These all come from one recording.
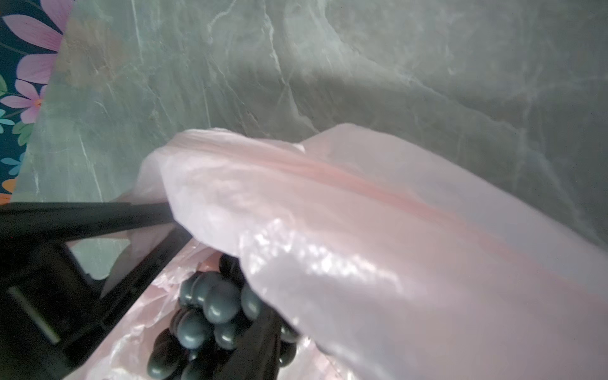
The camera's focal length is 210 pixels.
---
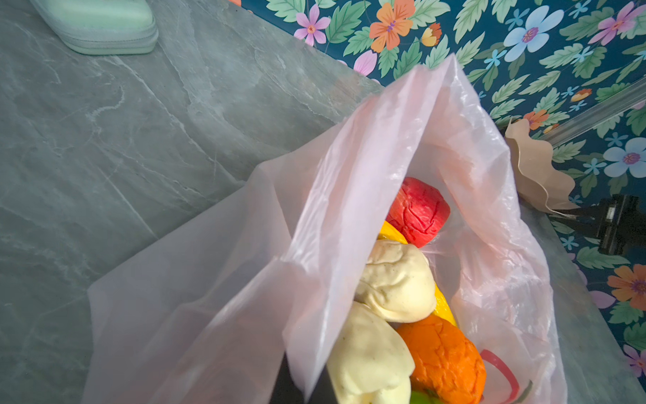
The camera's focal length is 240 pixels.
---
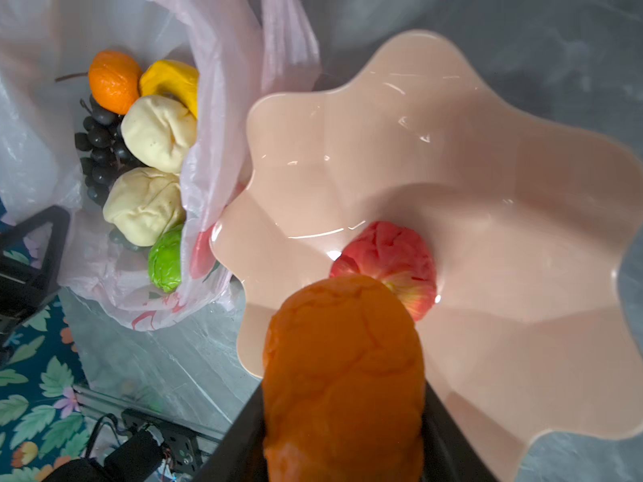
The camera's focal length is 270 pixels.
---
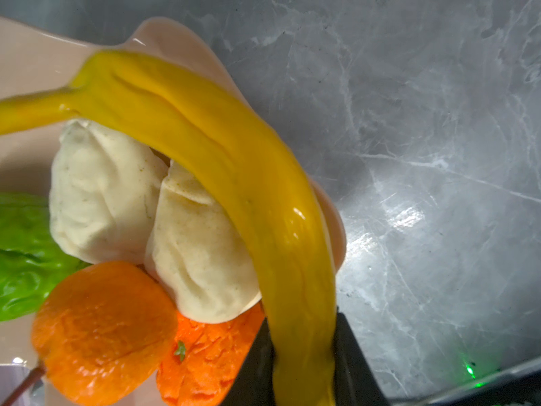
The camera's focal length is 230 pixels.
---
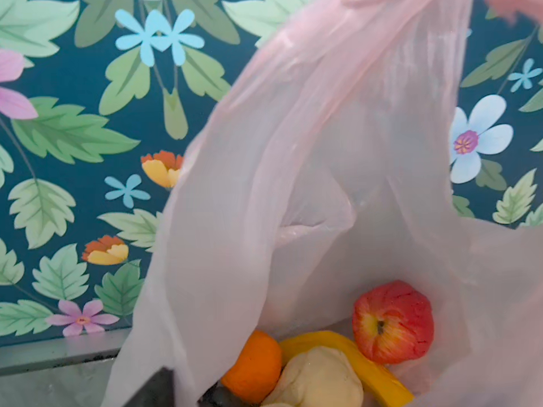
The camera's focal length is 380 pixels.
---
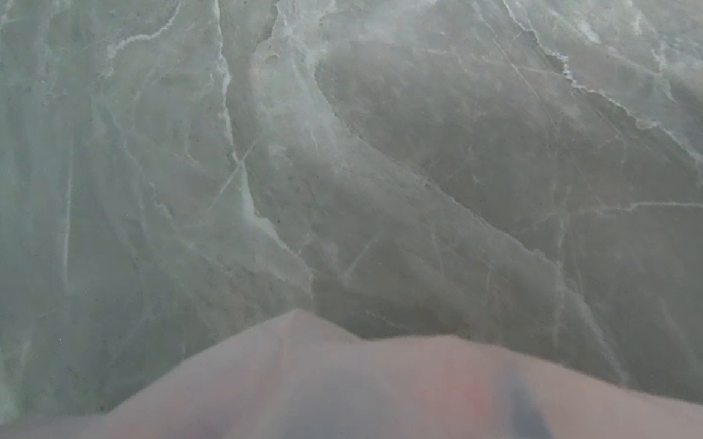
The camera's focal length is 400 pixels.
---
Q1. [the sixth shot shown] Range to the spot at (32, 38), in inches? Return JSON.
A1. {"result_in": 9.2}

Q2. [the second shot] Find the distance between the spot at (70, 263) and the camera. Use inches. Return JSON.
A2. {"result_in": 5.1}

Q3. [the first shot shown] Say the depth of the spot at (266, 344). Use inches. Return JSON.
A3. {"result_in": 2.8}

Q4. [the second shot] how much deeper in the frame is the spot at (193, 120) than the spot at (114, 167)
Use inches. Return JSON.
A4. {"result_in": 2.1}

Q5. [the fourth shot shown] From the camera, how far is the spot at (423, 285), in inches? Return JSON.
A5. {"result_in": 6.2}

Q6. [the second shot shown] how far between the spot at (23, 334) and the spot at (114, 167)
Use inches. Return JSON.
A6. {"result_in": 4.0}

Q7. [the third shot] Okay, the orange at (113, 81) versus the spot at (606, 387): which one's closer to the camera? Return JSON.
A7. {"result": "spot at (606, 387)"}

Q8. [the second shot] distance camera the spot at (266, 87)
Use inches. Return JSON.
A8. {"result_in": 11.5}

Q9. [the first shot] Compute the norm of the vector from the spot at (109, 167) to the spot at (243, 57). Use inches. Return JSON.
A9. {"result_in": 7.0}

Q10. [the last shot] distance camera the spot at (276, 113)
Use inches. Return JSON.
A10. {"result_in": 7.7}

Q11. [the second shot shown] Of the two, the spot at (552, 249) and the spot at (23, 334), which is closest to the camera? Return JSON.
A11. {"result": "spot at (23, 334)"}

